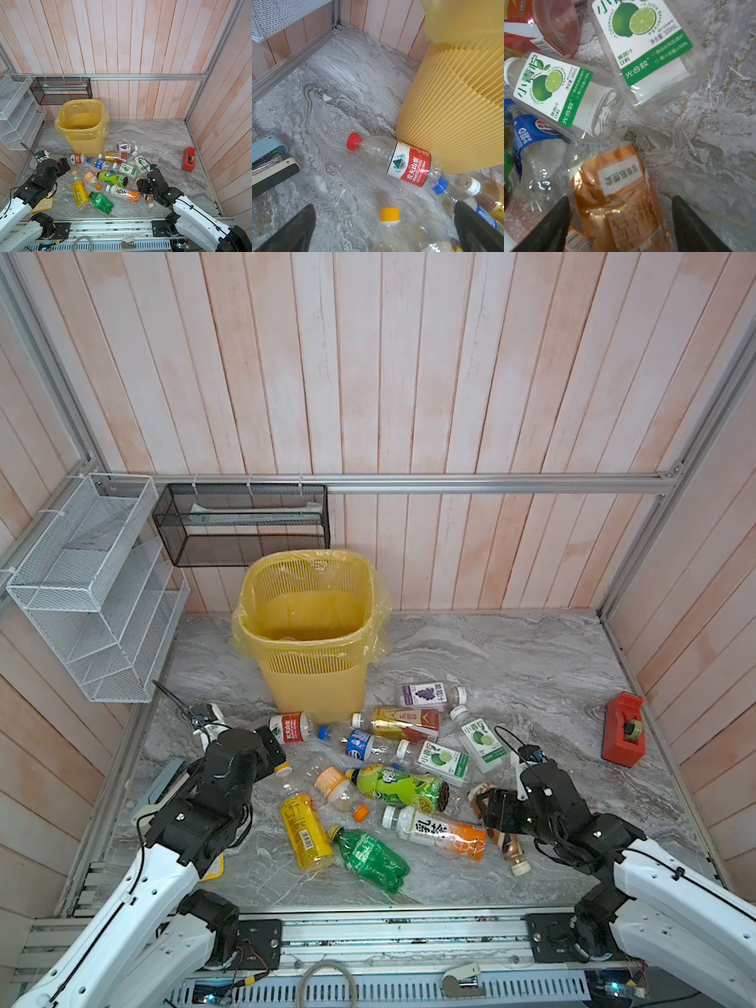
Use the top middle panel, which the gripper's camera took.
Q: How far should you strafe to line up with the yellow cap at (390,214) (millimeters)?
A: 10 millimeters to the right.
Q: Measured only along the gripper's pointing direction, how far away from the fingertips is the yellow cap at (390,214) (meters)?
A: Approximately 0.076 meters.
